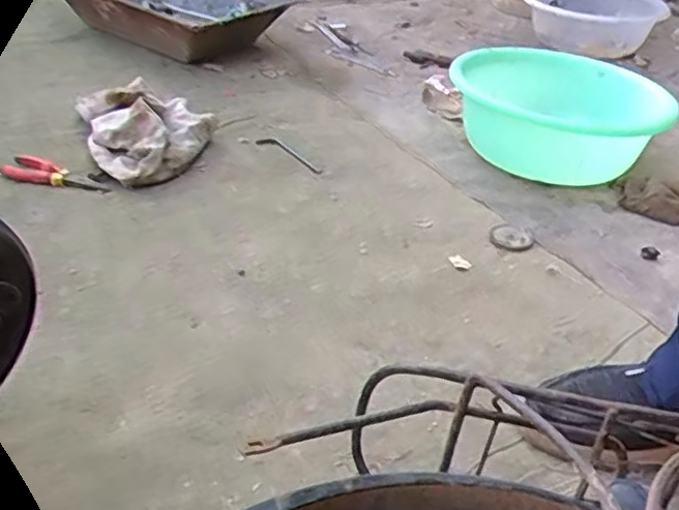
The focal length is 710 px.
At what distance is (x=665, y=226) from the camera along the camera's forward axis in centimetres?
100.0

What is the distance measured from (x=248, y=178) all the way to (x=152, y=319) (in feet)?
1.164

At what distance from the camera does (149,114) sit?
97.5cm

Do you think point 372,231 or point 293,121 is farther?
point 293,121

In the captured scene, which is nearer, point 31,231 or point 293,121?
point 31,231

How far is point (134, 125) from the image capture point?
0.986 meters

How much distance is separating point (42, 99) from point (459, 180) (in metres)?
0.669

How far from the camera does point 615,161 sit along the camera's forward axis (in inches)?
46.18

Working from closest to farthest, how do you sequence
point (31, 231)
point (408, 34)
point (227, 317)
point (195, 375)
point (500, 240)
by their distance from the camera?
point (195, 375) < point (227, 317) < point (31, 231) < point (500, 240) < point (408, 34)

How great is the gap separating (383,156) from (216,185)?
0.310m

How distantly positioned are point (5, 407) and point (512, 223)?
0.667 meters

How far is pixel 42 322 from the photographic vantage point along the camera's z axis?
0.722 meters

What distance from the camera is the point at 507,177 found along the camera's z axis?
3.713 feet

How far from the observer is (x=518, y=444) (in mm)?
653

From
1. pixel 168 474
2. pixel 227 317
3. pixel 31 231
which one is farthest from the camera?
pixel 31 231

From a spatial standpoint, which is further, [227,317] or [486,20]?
[486,20]

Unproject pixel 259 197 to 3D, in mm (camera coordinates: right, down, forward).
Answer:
(-113, -82, 1002)

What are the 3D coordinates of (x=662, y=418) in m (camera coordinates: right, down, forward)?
(0.232, 0.117, 0.503)

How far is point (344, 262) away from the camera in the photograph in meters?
0.875

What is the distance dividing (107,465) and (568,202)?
0.757 m

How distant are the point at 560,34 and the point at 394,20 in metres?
0.401

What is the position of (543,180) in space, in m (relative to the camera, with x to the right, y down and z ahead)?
(0.334, -0.122, 1.151)

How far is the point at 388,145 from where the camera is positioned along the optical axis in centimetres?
122.0
